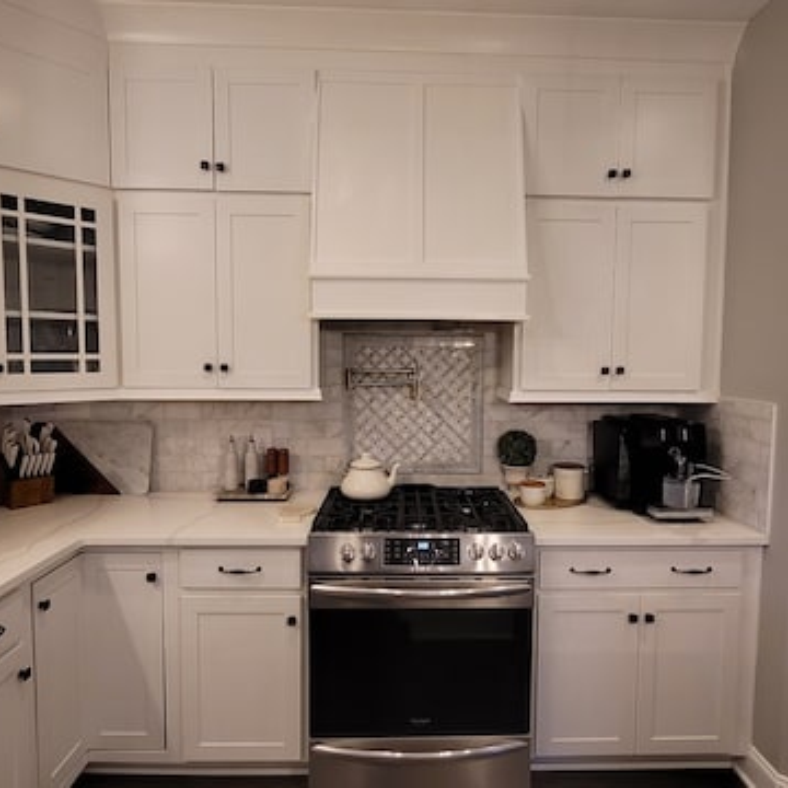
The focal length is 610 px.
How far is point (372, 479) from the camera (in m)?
2.430
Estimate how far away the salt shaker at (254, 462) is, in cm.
266.2
